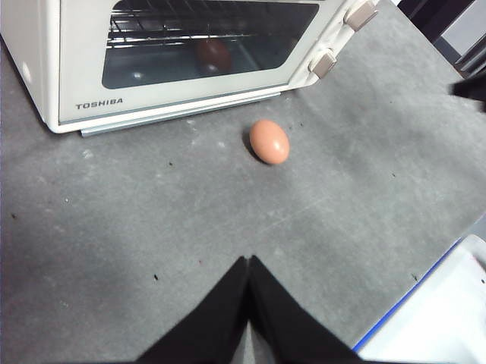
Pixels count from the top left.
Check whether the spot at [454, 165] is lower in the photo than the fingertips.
No
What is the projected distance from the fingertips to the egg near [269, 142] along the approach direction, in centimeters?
29.5 cm
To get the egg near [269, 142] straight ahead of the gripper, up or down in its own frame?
Down
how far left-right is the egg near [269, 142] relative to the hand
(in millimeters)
Right: 24 mm
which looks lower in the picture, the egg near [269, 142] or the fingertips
The fingertips
